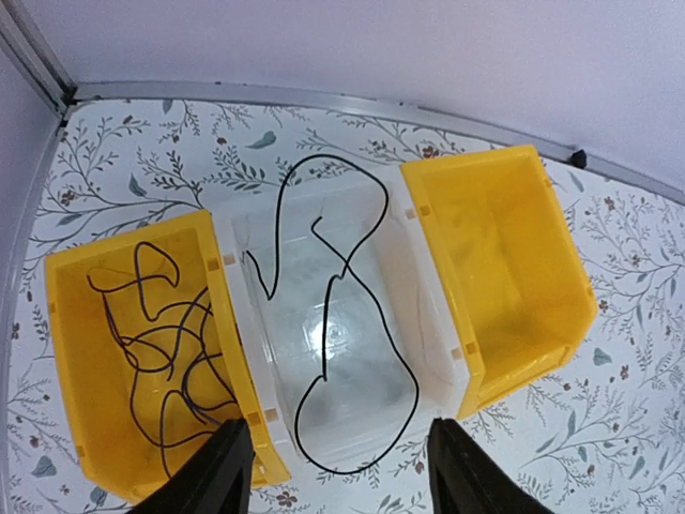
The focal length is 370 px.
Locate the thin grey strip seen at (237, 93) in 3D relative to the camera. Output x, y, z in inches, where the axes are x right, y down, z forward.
(-4.0, -6.3, 13.1)
